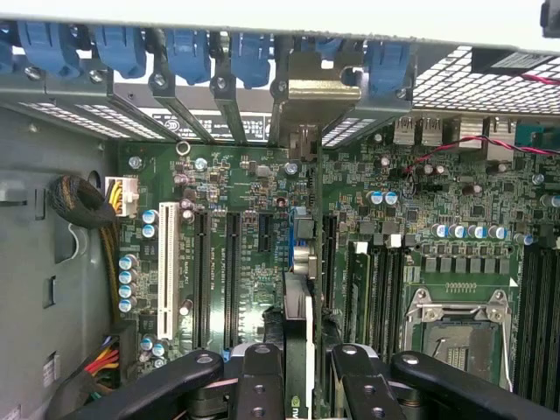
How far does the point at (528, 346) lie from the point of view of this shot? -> 241mm
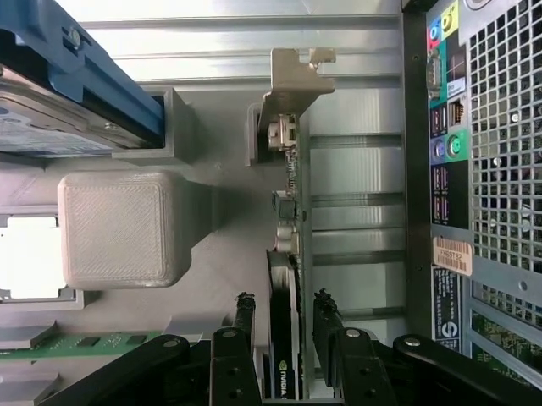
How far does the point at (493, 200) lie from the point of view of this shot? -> 156mm
